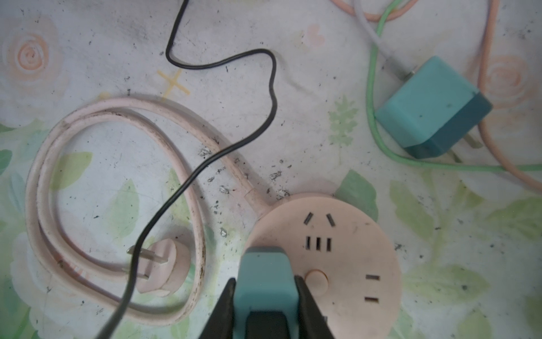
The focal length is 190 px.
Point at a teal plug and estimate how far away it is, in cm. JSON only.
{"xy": [435, 108], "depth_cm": 11.2}
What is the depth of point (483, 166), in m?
0.13
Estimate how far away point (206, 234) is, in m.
0.15
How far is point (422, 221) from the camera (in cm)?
13.9
